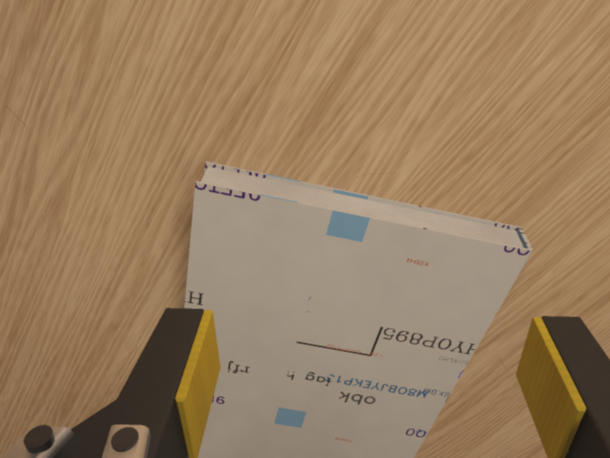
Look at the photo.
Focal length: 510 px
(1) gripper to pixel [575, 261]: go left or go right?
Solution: Right, I think.
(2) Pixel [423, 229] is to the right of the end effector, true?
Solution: yes
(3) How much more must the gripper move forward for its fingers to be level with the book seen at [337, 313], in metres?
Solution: It's 0.106 m.
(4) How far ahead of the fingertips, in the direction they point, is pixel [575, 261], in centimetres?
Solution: Still 12.2 cm.
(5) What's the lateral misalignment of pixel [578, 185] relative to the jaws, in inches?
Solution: Something like 4.1 in to the right.
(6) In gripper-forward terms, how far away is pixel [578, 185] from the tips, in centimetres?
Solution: 12.0 cm ahead.
